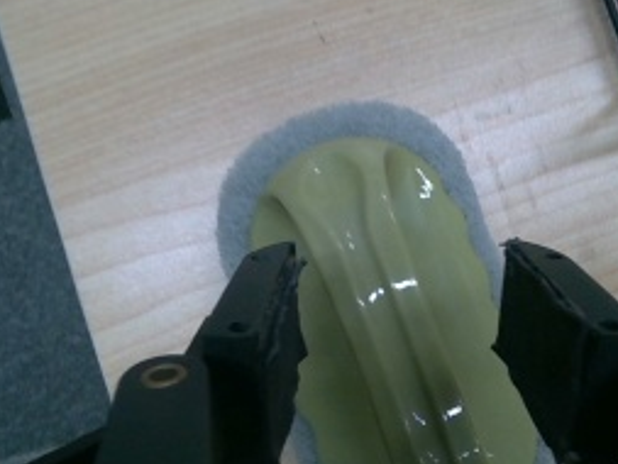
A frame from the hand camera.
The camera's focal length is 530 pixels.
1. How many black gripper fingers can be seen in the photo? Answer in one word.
Two
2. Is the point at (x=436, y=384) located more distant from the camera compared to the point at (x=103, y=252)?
No
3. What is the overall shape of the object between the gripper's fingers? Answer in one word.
Oval
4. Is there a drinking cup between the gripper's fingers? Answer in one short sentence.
No, there is no cup between the fingers.
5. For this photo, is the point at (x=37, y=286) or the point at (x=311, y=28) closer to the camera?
The point at (x=311, y=28)
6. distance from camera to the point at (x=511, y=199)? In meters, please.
0.17 m
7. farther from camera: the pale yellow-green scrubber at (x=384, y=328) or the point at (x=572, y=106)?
The point at (x=572, y=106)
